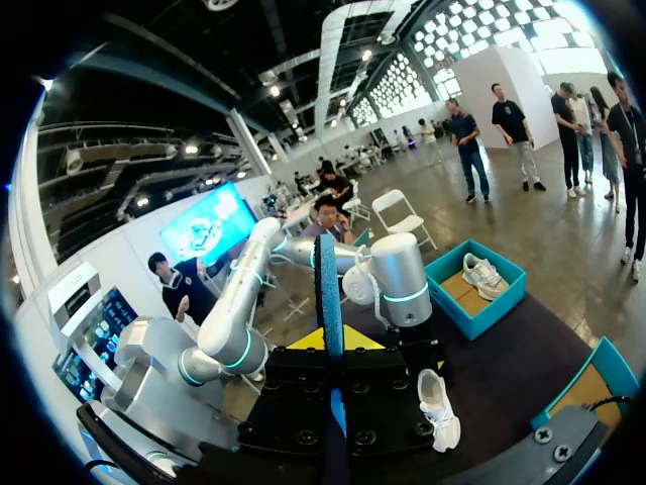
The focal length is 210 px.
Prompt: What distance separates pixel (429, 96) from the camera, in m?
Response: 5.507 m

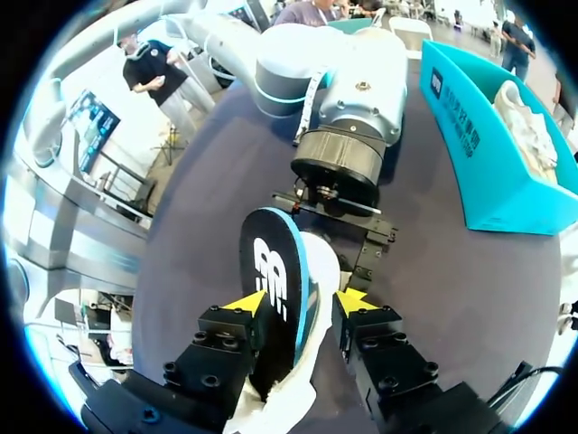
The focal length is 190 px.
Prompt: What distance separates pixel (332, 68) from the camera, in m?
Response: 0.170 m

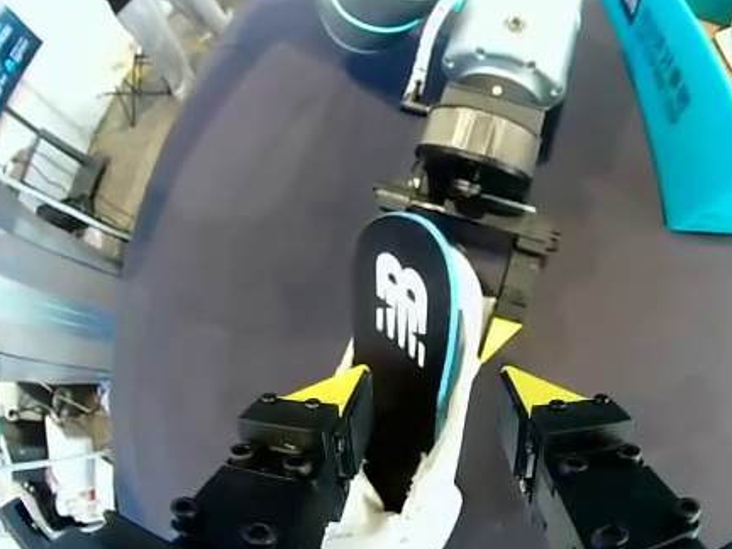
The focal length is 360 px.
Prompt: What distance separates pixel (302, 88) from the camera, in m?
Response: 0.396 m

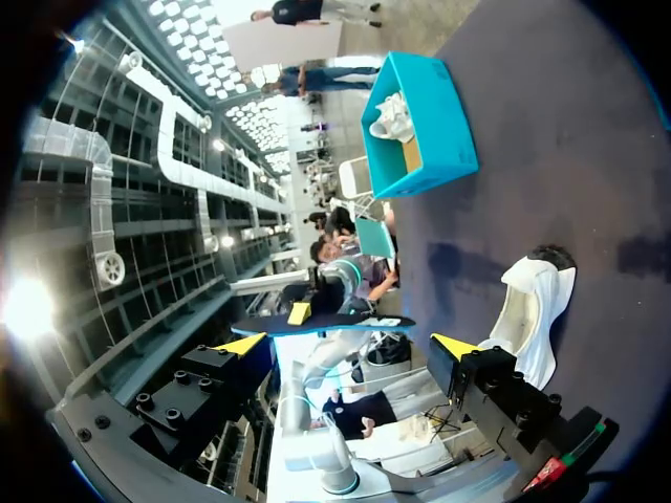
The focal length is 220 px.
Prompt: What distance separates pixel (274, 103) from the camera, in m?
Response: 5.774 m

